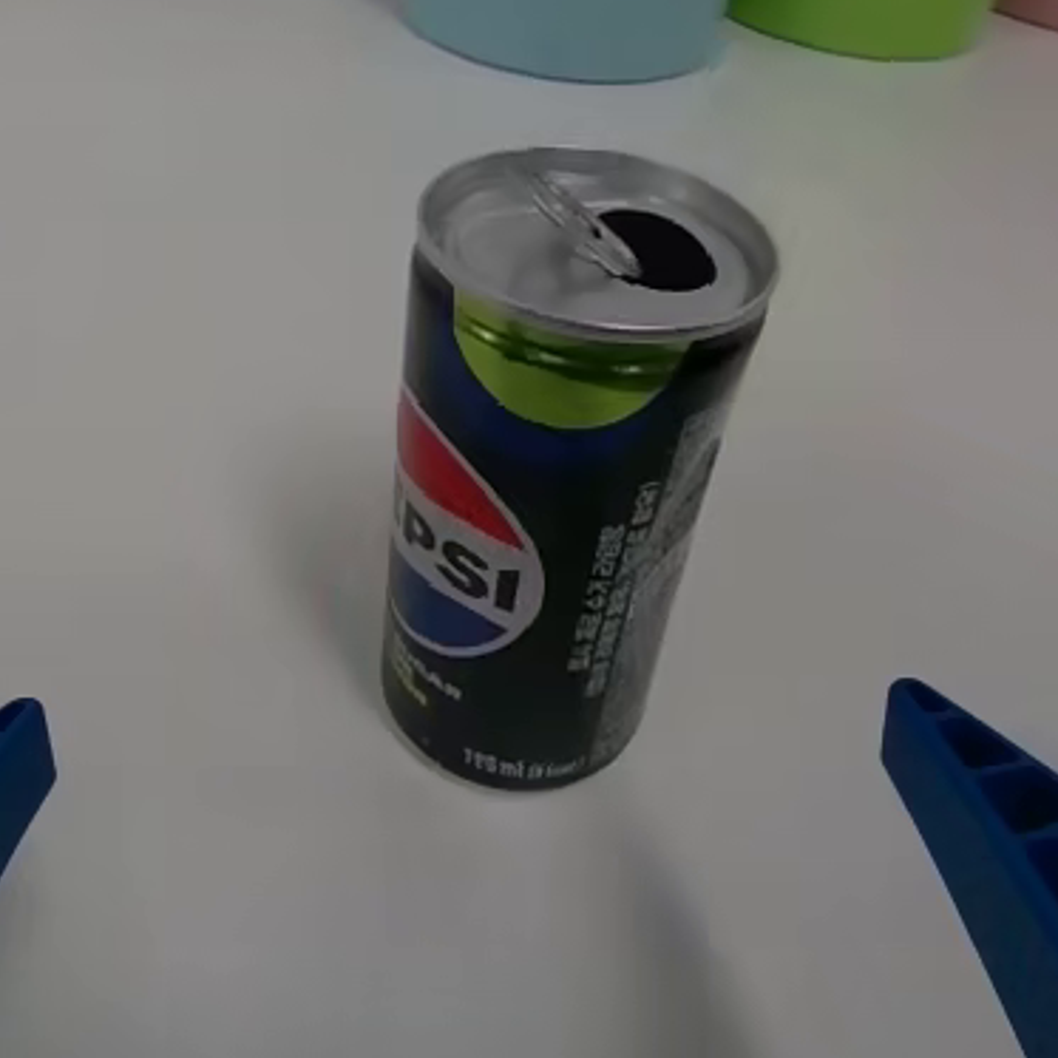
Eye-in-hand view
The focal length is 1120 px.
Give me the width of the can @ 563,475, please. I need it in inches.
2.0
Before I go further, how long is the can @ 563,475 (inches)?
4.3
